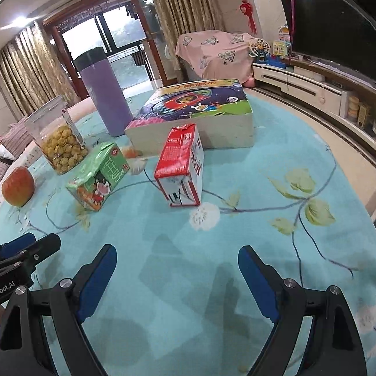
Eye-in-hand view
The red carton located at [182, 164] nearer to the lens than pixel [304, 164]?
Yes

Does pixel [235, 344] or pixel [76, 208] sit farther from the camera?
Pixel [76, 208]

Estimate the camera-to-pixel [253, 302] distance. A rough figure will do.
About 10 centimetres

